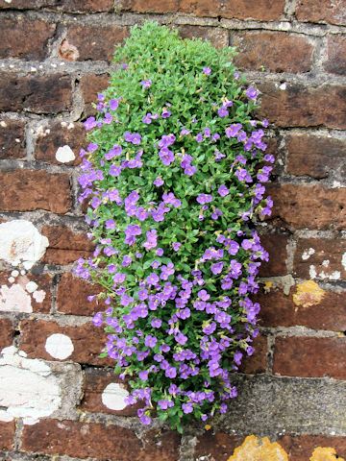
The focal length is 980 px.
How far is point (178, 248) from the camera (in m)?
1.85
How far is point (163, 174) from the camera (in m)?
1.86
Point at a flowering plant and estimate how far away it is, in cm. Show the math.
Pixel: (177, 221)
Edges: (171, 31), (180, 428)
Size in the image = √((180 - 171)² + (428 - 31)²) = 397 px
Real size ≈ 76.8 cm
Depth = focal length × real size / size in the image = 980 × 76.8 / 397 = 189.6 cm
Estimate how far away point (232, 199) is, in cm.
191.5
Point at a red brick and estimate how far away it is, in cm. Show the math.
Pixel: (77, 334)
Edges: (21, 333), (112, 360)
Size in the image = √((112 - 21)² + (360 - 333)²) = 95 px
Real size ≈ 20.7 cm
Depth = focal length × real size / size in the image = 980 × 20.7 / 95 = 213.5 cm
